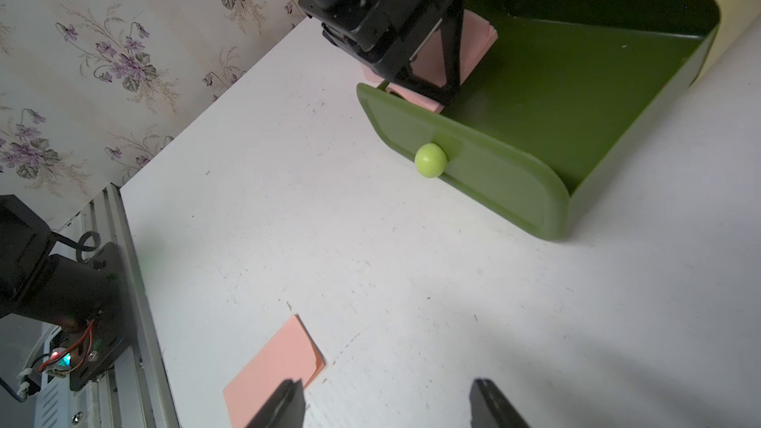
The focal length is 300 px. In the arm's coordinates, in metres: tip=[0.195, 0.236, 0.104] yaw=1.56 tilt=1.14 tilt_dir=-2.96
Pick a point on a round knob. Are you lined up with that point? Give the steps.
Round knob: pixel (429, 158)
Going straight down, the gripper lands at: (451, 427)
Error right in the picture: about 0.013 m (measured in the arm's xy plane; from this camera angle, the point appears left of the landing spot)
Error up in the picture: about 0.149 m
Picture right, in the arm's axes = (cos(yaw), sin(yaw)) = (cos(1.56), sin(1.56)) = (0.011, 1.000)
Picture up, in the arm's axes = (-sin(yaw), cos(yaw)) = (-1.000, 0.011)
Move = error right * picture right + error up * picture up = 0.013 * (0.011, 1.000) + 0.149 * (-1.000, 0.011) = (-0.149, 0.015) m
New position = tip + move = (0.195, 0.236) + (-0.149, 0.015) = (0.046, 0.251) m
Length of the move = sqrt((-0.149)^2 + 0.015^2) = 0.150 m
Lined up (within 0.02 m)? 0.150 >= 0.02, so no
